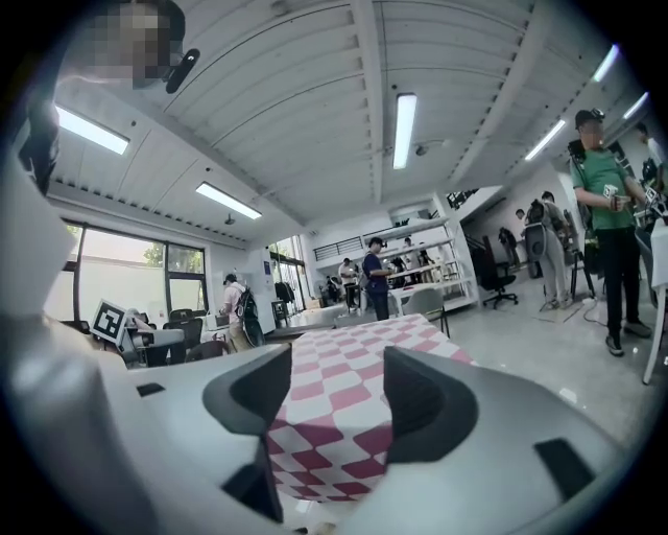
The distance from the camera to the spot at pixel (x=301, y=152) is 186 centimetres.
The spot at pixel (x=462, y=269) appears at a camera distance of 289 centimetres.
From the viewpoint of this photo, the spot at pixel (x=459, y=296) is 310 centimetres away.
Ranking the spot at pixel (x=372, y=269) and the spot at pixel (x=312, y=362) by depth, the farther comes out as the spot at pixel (x=372, y=269).
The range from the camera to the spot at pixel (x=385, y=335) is 61 centimetres.
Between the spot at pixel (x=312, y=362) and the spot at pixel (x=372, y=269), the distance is 185 centimetres.
